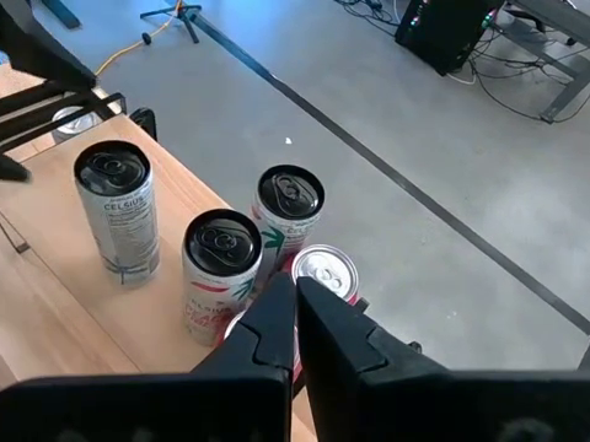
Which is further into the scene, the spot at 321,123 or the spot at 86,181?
spot at 321,123
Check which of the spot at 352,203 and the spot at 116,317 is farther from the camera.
spot at 352,203
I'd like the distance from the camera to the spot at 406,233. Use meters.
1.82
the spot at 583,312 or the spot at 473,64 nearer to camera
spot at 583,312
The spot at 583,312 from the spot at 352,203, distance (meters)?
1.08
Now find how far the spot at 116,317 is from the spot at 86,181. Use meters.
0.16
